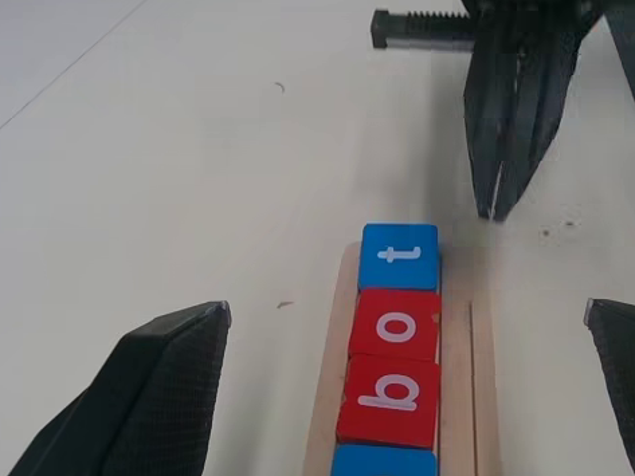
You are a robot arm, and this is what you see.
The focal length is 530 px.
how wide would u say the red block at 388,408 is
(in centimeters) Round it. 3
